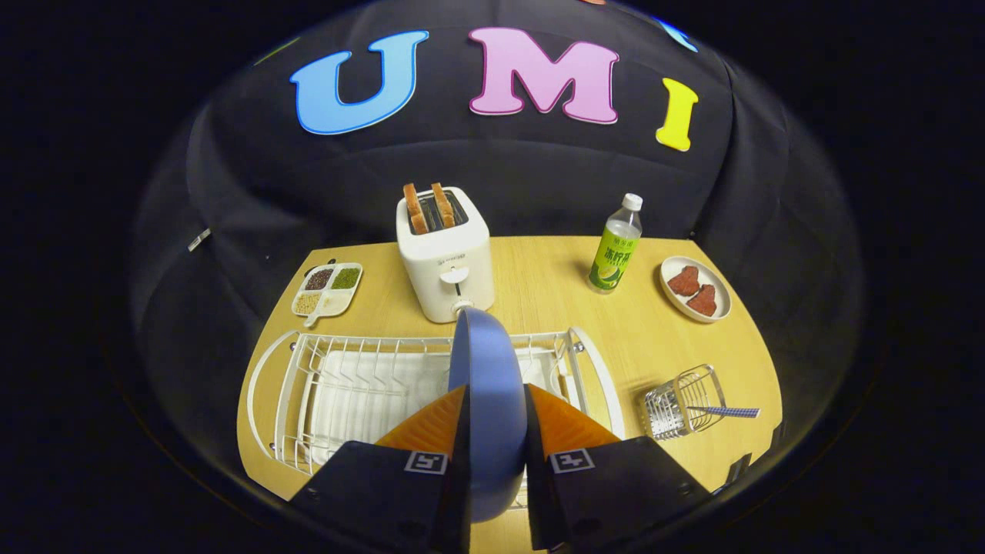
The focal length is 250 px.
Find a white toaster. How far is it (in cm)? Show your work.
Pixel: (446, 255)
Edge pixels: (405, 267), (488, 238)
Apparent size = √((488 - 405)² + (267 - 238)²) = 88 px
True size ≈ 11.4 cm
Depth = focal length · true size / apparent size = 250 · 11.4 / 88 = 32.4 cm
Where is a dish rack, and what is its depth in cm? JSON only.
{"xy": [360, 379], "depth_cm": 30.8}
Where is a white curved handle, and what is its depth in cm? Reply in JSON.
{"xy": [606, 383], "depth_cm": 20.1}
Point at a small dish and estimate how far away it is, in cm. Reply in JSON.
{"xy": [675, 262], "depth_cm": 50.6}
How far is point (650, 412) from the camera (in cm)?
26.4
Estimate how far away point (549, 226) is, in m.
0.65
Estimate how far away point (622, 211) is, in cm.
34.4
